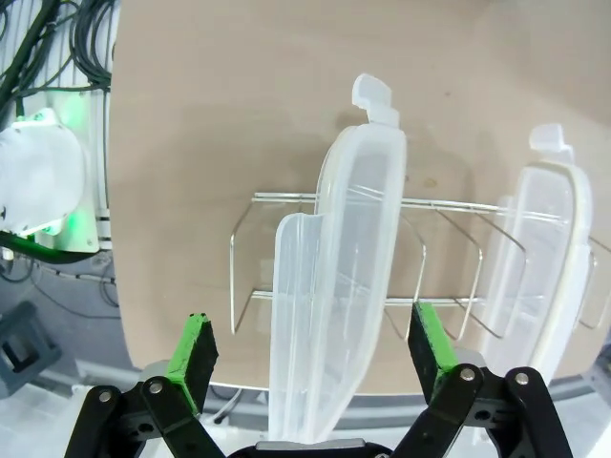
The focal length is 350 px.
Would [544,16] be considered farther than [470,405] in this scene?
Yes

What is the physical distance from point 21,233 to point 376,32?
47.1cm

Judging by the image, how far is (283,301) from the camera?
0.124 m

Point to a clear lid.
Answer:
(334, 277)

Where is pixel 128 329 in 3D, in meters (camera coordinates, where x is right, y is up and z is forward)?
(-0.185, -0.098, 0.322)

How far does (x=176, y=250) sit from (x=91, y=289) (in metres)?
1.283

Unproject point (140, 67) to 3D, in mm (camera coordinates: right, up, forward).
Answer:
(-143, 147, 254)

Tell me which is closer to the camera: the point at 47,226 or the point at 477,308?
the point at 477,308

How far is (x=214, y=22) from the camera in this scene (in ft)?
0.800

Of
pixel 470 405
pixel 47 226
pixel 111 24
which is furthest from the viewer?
pixel 47 226

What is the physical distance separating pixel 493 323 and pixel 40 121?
0.590m

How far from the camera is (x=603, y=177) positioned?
27.2cm

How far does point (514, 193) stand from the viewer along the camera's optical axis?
0.281 meters

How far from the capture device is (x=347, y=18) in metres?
0.243

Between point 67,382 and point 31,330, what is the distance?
1.099 ft

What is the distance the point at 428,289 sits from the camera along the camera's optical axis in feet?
1.004

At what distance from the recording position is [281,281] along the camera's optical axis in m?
0.122

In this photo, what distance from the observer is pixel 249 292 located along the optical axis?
1.007 feet
